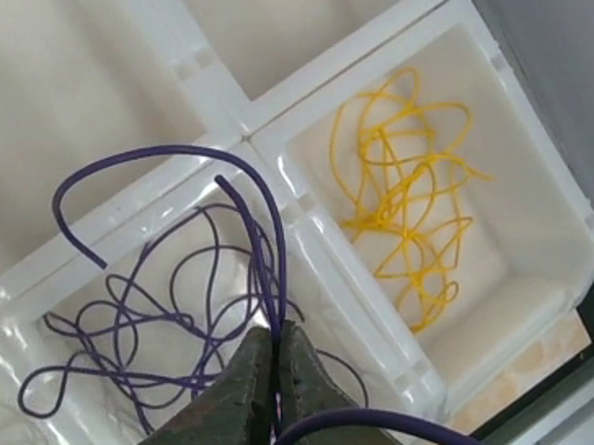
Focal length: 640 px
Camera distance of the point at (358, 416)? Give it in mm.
Around 90mm.

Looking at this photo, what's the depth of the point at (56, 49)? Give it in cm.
Around 31.3cm.

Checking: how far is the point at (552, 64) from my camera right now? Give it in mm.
Around 407mm.

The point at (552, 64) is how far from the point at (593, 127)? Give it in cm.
Around 4.8cm.

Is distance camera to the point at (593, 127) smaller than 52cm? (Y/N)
Y.

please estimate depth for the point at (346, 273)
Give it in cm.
Around 27.0cm.

